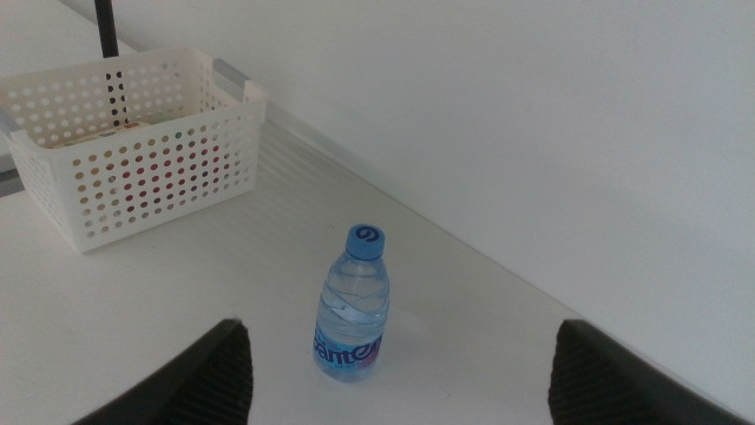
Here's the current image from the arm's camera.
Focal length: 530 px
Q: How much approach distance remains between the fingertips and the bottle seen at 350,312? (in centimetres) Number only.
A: 29.3
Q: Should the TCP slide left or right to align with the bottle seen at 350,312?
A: left
